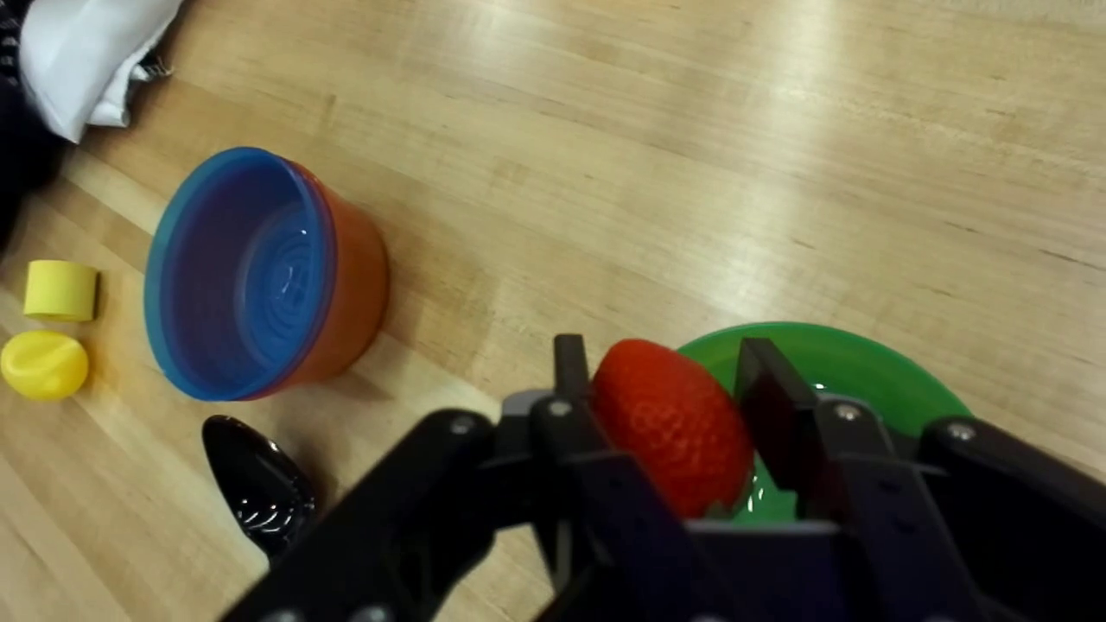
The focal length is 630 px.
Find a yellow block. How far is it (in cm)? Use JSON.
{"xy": [59, 301], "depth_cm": 41.9}
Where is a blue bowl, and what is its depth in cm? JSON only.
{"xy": [239, 266], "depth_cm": 34.6}
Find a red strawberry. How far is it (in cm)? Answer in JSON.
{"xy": [662, 404], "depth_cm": 14.7}
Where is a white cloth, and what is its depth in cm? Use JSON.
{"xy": [86, 40], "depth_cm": 41.7}
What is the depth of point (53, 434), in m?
0.45
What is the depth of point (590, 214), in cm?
28.1
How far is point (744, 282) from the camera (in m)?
0.25
